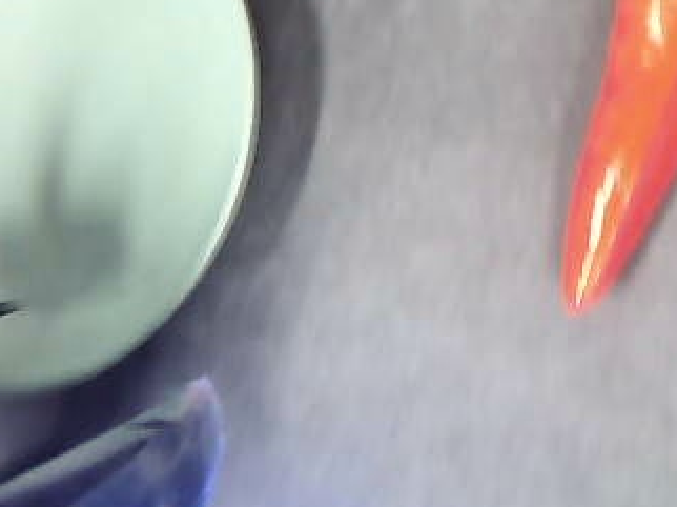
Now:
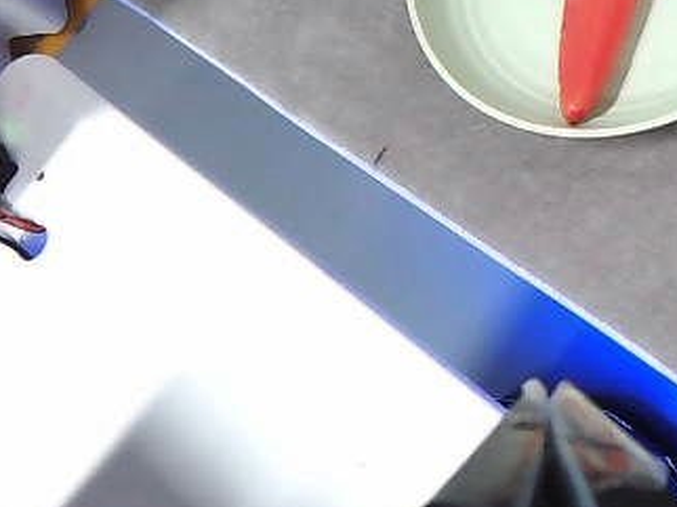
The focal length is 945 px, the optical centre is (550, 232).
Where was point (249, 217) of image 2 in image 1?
out of view
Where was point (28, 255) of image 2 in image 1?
out of view
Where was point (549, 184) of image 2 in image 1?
hidden
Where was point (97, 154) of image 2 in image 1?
out of view
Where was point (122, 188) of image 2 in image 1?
out of view
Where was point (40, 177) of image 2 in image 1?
out of view
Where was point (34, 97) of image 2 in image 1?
out of view
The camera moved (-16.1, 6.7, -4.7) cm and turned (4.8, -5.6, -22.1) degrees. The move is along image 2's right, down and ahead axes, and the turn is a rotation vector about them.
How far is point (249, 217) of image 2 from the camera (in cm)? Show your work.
Match in image 1: out of view, so can't triangulate
Depth by eye: about 46.0 cm
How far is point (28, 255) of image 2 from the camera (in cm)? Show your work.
Match in image 1: out of view, so can't triangulate
Depth by eye: about 50.2 cm
